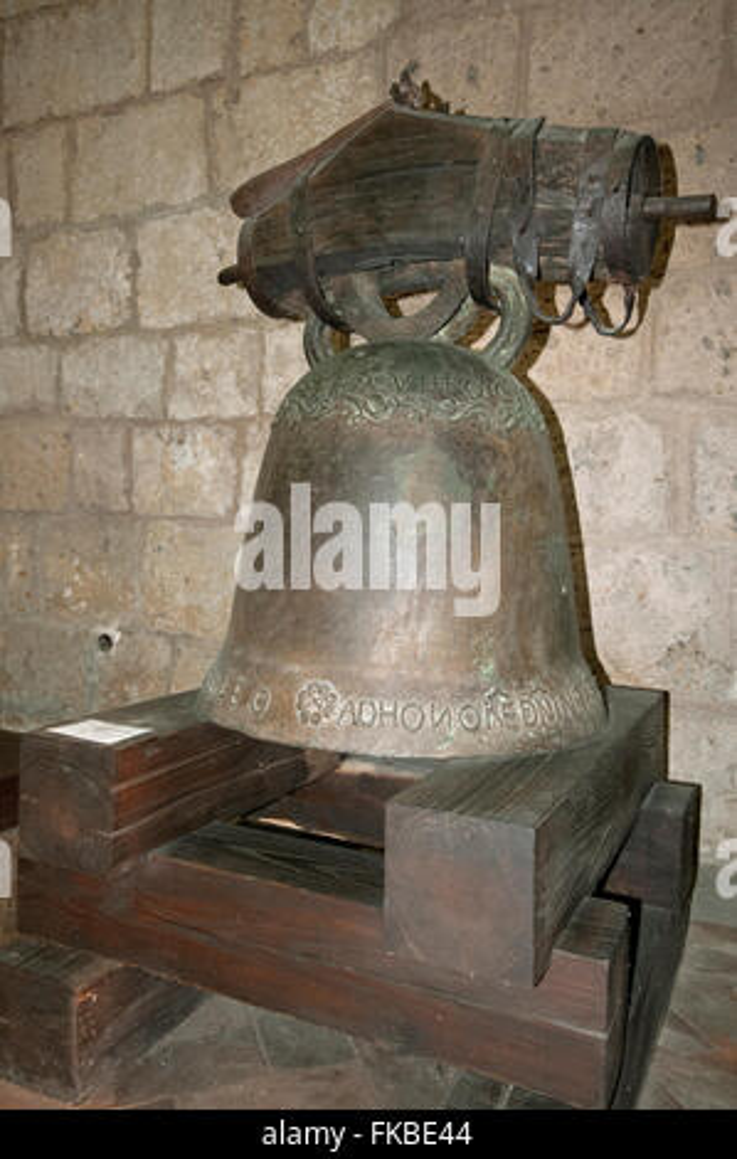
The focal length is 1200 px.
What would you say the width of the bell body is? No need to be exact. about 72cm
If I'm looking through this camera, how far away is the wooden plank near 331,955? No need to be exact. about 194cm
